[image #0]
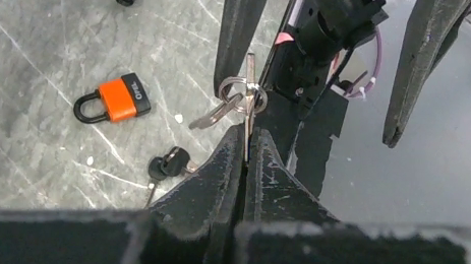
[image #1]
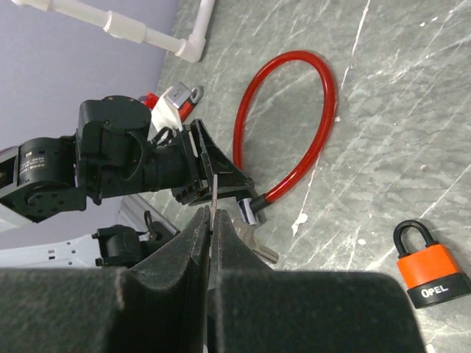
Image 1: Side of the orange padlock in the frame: right.
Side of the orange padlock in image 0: left.
